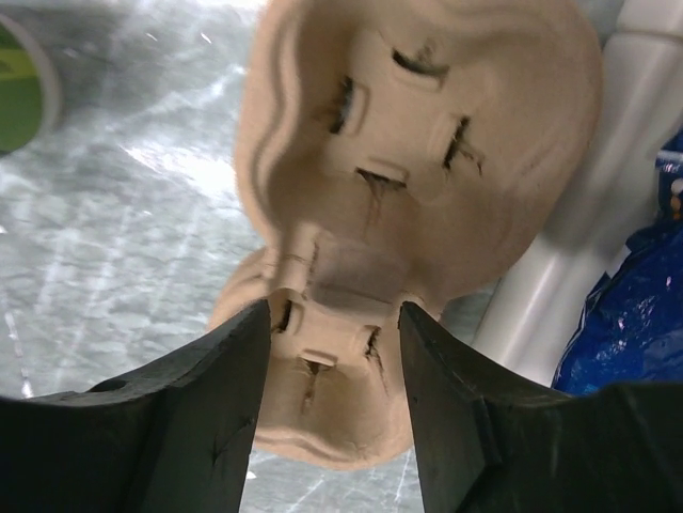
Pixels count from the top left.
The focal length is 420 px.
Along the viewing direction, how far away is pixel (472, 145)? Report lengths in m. 0.157 metres
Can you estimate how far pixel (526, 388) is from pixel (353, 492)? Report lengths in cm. 30.7 centimetres
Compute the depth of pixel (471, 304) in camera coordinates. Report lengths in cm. 23.5 centimetres
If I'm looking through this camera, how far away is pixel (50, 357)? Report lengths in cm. 29.2 centimetres
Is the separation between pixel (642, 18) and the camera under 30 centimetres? yes
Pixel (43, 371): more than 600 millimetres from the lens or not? no
